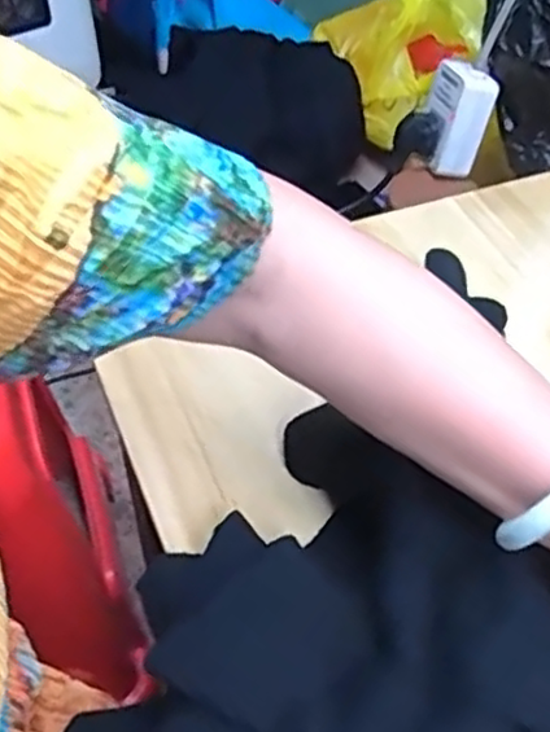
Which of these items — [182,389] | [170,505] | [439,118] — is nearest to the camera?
[170,505]

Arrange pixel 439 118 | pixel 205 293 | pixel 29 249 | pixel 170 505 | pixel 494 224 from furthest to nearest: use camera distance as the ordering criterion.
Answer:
pixel 439 118 > pixel 494 224 > pixel 170 505 > pixel 205 293 > pixel 29 249

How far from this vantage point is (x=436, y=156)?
28.01 inches

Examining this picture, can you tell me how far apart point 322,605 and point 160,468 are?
5.61 inches

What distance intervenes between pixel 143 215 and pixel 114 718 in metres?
0.326

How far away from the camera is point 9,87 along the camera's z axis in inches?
9.77

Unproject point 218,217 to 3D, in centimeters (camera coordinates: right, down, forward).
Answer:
(-2.0, -5.3, 29.4)

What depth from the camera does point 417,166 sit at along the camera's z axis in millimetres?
726

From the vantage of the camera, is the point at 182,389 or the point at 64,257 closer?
the point at 64,257

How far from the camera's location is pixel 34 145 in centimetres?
24.9

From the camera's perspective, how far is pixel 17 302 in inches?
10.31

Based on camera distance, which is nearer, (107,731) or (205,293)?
(205,293)

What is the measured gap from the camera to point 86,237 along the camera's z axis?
0.263 meters

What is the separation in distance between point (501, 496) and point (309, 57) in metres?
0.735

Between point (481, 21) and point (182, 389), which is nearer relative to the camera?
point (182, 389)

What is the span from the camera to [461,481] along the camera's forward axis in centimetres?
33.5

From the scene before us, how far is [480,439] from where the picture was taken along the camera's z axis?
0.311 meters

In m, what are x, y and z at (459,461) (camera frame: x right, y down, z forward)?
(0.075, 0.039, 0.326)

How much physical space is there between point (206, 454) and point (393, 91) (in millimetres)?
545

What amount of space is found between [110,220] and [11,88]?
4.7cm

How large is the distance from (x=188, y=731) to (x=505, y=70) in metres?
0.576

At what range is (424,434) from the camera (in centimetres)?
32.9

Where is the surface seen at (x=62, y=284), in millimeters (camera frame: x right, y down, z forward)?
(-67, -26, 265)
